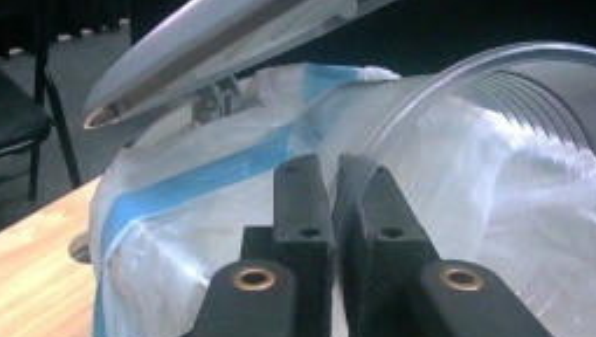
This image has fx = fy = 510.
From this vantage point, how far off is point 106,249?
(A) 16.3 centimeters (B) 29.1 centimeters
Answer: (A)
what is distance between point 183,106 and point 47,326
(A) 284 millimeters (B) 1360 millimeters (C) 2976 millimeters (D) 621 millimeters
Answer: (A)
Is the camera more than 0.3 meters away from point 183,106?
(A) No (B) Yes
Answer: (A)
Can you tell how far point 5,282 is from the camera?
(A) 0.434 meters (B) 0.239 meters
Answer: (A)
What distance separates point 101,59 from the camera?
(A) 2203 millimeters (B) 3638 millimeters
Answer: (A)
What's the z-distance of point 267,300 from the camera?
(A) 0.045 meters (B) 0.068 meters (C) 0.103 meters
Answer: (B)
